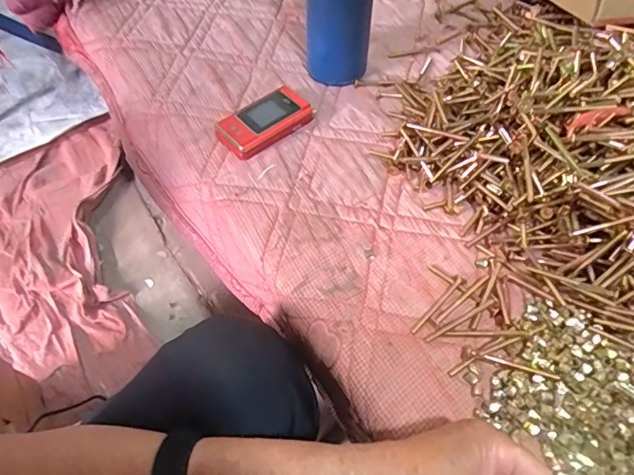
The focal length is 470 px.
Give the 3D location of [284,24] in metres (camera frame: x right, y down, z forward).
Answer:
(-0.045, -0.294, 0.650)

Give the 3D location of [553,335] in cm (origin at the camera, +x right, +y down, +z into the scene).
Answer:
(19.3, 8.0, 38.3)

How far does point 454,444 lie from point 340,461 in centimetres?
6.9

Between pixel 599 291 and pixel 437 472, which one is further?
pixel 599 291

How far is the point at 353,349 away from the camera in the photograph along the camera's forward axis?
0.39 metres

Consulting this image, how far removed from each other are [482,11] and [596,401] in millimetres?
528

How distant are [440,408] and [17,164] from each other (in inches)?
43.47

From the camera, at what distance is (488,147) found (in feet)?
1.50

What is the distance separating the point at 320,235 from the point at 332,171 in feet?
0.27

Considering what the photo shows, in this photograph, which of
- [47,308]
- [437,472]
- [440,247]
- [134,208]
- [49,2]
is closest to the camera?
[437,472]

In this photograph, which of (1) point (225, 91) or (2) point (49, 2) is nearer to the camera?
(1) point (225, 91)

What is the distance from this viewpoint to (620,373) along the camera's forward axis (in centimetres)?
35.4

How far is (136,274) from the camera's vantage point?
0.96 m

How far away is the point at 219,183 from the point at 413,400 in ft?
0.92

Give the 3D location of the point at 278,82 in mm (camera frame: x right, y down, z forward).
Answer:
(-48, -192, 584)

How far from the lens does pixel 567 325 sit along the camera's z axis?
1.272ft

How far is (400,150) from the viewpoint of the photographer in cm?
49.6

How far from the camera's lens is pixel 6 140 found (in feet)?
3.57

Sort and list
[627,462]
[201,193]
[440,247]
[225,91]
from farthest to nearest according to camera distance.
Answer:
[225,91] > [201,193] > [440,247] > [627,462]

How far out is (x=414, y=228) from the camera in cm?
45.7

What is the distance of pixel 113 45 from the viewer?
0.62m

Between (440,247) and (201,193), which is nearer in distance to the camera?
(440,247)

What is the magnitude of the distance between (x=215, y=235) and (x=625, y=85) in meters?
0.42
